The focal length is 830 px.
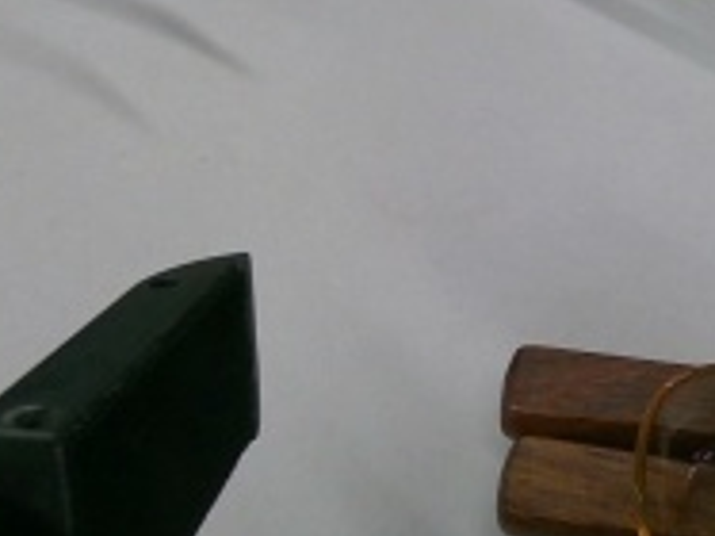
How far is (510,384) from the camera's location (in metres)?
0.142

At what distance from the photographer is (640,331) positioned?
0.153 metres

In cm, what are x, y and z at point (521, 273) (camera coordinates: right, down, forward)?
(3.4, 0.1, 16.8)

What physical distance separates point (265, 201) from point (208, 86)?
0.169ft

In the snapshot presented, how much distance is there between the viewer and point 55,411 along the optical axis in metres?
0.065

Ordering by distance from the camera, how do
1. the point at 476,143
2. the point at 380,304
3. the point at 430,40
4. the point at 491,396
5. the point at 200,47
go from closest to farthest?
the point at 491,396 < the point at 380,304 < the point at 476,143 < the point at 430,40 < the point at 200,47

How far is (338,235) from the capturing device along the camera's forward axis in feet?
0.617

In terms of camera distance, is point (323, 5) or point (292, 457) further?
point (323, 5)

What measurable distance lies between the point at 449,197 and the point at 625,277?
0.149 ft

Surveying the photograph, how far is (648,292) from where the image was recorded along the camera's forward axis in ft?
0.518

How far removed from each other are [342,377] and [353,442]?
1.4 centimetres

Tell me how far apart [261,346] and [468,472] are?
2.03 inches

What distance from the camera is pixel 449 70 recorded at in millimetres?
215

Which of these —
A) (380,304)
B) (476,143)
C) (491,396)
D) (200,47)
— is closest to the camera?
(491,396)

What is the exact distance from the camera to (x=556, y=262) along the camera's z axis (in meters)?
0.168

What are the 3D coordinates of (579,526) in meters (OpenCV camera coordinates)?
(0.034, 0.040, 0.126)

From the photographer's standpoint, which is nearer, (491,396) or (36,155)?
(491,396)

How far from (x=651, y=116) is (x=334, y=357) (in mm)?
93

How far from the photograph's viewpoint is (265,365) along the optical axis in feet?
0.560

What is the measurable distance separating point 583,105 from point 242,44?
102mm

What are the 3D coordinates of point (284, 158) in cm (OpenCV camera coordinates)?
(-1.7, -2.7, 20.8)

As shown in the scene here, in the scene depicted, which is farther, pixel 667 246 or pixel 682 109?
pixel 682 109

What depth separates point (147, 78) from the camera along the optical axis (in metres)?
0.243
